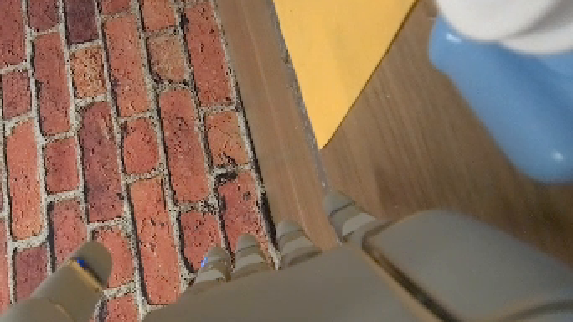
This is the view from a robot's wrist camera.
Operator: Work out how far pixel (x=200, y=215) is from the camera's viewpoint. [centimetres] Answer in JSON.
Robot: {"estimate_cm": 54.3}
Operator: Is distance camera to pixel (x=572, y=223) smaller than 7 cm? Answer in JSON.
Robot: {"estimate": false}
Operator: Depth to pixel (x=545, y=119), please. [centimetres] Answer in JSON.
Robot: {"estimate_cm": 9.0}
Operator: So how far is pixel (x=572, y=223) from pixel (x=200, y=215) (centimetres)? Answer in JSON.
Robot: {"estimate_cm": 47.1}
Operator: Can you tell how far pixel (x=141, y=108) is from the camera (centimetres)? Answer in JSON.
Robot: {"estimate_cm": 57.4}
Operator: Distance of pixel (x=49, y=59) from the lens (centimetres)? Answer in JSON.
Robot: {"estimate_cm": 57.4}
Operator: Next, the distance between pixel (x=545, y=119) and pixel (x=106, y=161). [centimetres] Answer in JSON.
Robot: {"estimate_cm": 56.1}
